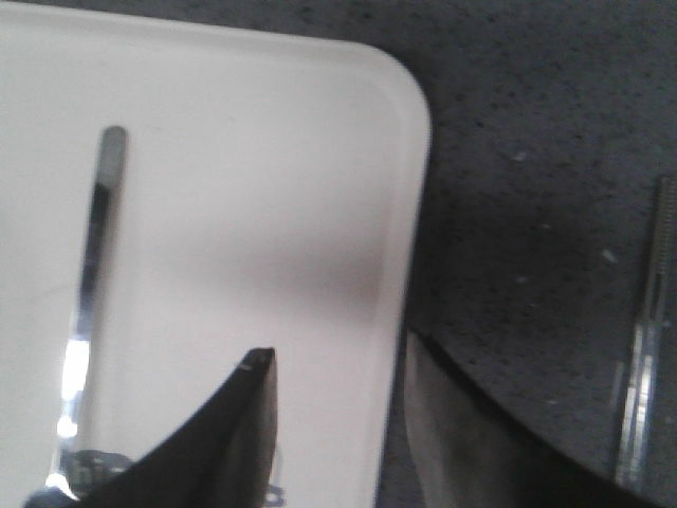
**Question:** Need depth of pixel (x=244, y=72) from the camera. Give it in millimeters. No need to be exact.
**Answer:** 208

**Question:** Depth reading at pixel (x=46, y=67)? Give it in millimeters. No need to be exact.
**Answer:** 205

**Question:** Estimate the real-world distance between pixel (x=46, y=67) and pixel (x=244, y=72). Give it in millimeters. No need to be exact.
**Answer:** 77

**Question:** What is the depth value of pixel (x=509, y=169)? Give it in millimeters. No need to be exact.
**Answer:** 218

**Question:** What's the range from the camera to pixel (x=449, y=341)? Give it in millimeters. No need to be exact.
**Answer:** 221

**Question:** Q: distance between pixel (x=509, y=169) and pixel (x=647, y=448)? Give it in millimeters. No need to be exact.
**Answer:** 135

